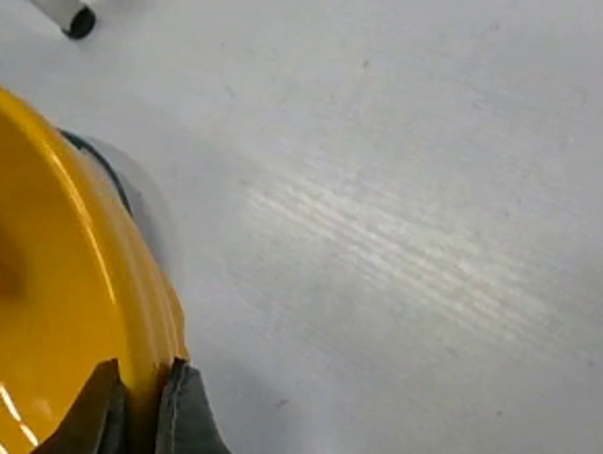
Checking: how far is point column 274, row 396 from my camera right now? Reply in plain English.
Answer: Looking through the camera, point column 274, row 396 is about 40.0 cm away.
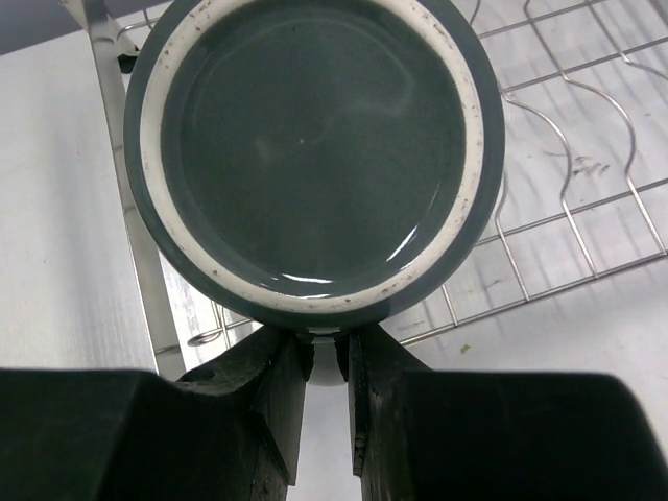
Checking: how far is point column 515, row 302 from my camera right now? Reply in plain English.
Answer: Looking through the camera, point column 515, row 302 is about 25.6 cm away.
